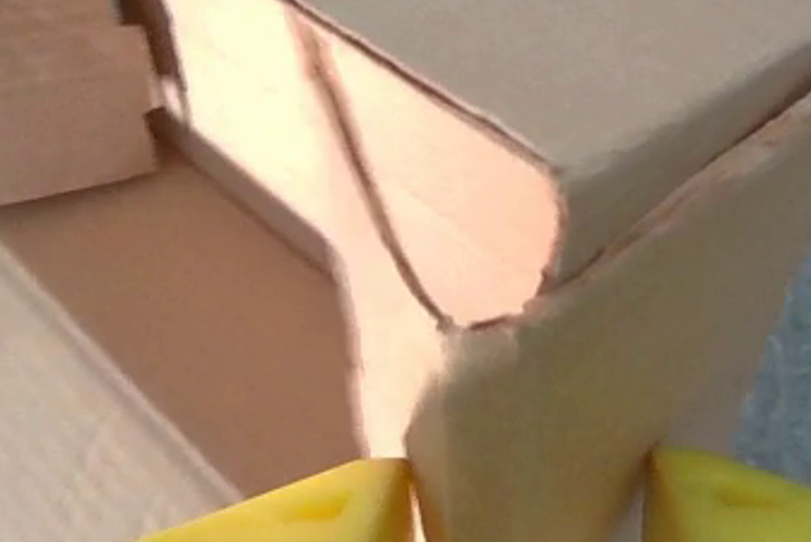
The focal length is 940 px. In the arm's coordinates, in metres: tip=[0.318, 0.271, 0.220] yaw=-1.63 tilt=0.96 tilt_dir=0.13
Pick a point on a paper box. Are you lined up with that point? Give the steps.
Paper box: at (492, 104)
Where the gripper would land, going straight down: (528, 499)
Offset right in the picture ≈ 0.010 m, ignoring height (the point only appears left of the landing spot because of the viewpoint)
Offset up in the picture ≈ 0.020 m
Picture right, in the arm's axes = (cos(yaw), sin(yaw)) = (cos(-1.63), sin(-1.63)) = (-0.059, -0.998)
Picture up, in the arm's axes = (-sin(yaw), cos(yaw)) = (0.998, -0.059)
Move = offset right * picture right + offset up * picture up = 0.010 * (-0.059, -0.998) + 0.020 * (0.998, -0.059) = (0.019, -0.011) m
New position = tip + move = (0.318, 0.271) + (0.019, -0.011) = (0.337, 0.260) m
Length of the move = sqrt(0.019^2 + (-0.011)^2) = 0.022 m
Lined up (within 0.02 m)? 0.022 >= 0.02, so no
